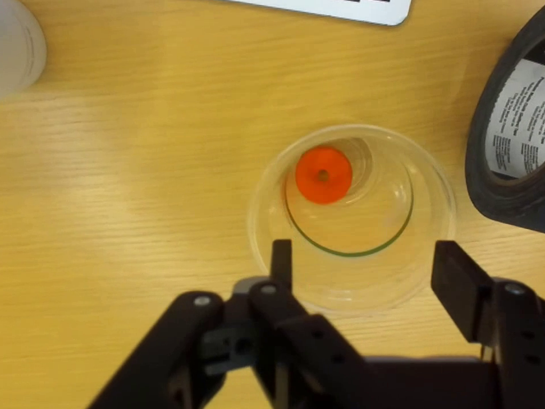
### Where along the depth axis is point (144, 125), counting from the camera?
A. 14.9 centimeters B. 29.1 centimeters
B

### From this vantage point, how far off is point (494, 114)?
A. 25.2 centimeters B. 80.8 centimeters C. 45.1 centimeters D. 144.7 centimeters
A

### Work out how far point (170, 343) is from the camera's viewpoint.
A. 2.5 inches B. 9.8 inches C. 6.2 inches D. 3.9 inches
D

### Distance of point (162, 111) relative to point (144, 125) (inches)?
0.6 inches

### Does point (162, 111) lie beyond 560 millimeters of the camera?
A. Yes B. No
B

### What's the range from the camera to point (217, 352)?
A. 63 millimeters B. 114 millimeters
B

